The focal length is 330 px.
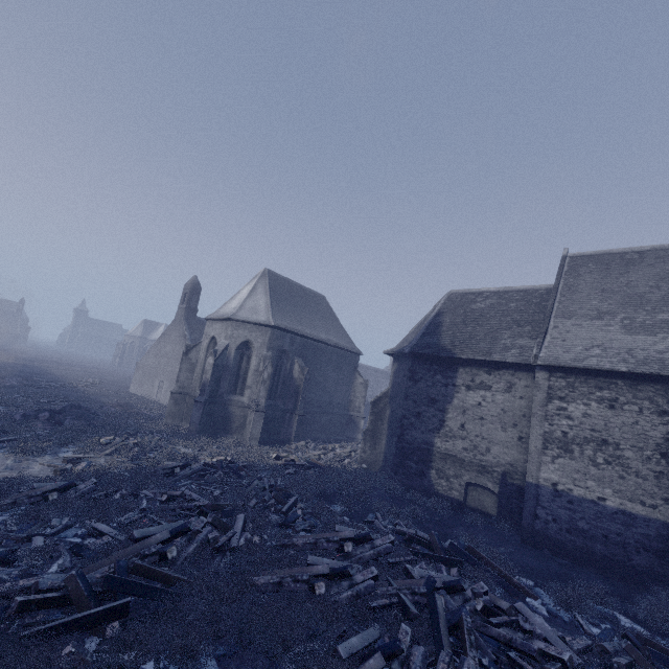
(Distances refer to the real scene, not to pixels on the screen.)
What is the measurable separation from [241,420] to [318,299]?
489 inches

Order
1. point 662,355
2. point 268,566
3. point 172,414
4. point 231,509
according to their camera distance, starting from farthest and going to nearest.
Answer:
point 172,414
point 662,355
point 231,509
point 268,566

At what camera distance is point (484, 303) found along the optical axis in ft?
61.8

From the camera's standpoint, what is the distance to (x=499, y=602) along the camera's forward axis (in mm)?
7414

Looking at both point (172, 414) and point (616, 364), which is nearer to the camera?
point (616, 364)

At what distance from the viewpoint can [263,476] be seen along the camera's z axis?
14.7 meters

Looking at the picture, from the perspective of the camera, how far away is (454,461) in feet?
51.5

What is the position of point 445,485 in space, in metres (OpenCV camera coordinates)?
(5.23, 7.09, 15.70)

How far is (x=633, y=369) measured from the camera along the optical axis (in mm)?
11594

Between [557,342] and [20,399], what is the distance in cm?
3028

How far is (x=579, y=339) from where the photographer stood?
13641 mm

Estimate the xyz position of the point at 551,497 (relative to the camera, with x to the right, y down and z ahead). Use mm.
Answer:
(8141, 6101, 12555)

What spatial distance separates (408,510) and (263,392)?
35.1 feet

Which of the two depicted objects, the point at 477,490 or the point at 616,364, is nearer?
the point at 616,364

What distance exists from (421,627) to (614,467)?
9.65 metres

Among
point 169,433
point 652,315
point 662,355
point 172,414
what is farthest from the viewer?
point 172,414

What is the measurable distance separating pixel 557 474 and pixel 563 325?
615 cm

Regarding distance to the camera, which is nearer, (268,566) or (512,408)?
(268,566)

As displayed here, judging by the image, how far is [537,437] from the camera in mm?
13250

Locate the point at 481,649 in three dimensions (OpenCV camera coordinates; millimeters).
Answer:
(2816, 6043, 6414)

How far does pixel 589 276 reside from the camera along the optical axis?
1572 cm

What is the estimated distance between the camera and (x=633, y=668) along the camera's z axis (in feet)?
21.1

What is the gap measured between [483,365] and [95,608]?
15356mm
